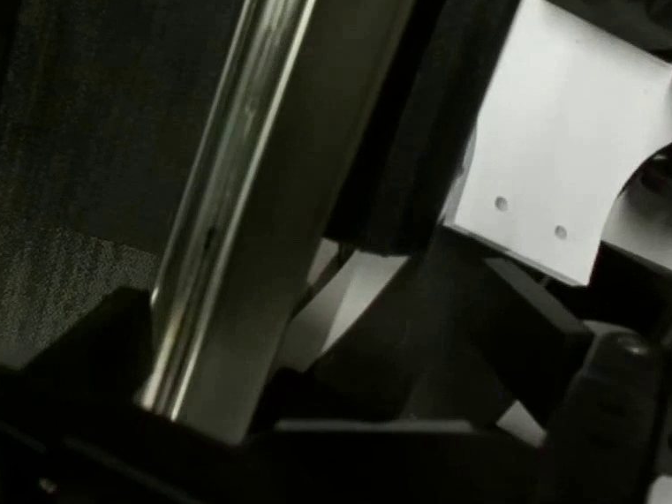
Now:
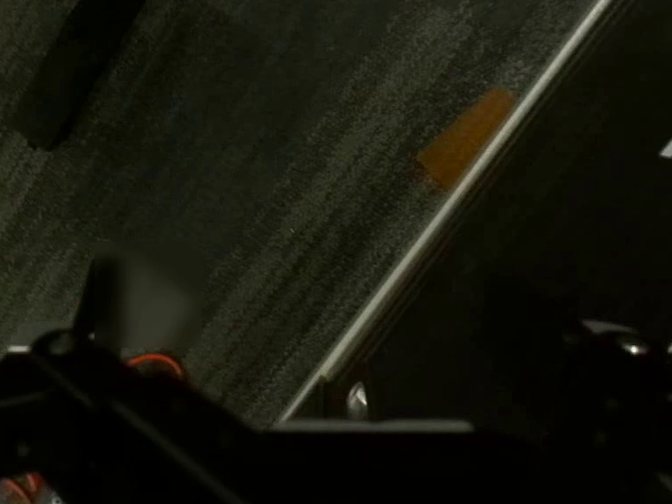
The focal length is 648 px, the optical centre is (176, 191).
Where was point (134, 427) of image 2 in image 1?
on the gripper
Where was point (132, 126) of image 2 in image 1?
[46, 118]
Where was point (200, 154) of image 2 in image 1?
[120, 123]
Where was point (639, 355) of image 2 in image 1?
on the gripper
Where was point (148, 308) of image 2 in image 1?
[120, 274]
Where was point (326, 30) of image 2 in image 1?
out of view
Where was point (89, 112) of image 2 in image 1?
out of view
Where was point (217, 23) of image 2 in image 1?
out of view
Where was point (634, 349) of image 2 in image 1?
on the gripper
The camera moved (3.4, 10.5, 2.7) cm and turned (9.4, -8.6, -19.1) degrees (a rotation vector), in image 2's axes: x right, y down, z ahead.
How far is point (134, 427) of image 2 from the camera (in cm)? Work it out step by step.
Match in image 1: it moves with the camera, so can't triangulate
Depth by eye ≈ 8.8 cm
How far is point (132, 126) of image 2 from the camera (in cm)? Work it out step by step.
Match in image 1: (46, 118)
Lens distortion: small
Corrected for the turn = (46, 118) rotated by (-9.4, 8.6, 19.1) degrees = (157, 202)
Disparity in y = 202 - 126 = 76 px
Pixels from centre = 202 - 191 = 11 px
Depth = (focal length * move down - pixels from centre * move ahead) / disparity = (648 * 10.5 - 11 * 2.7) / 76 = (6804 - 29.7) / 76 = 6774.3 / 76 = 89.1 cm
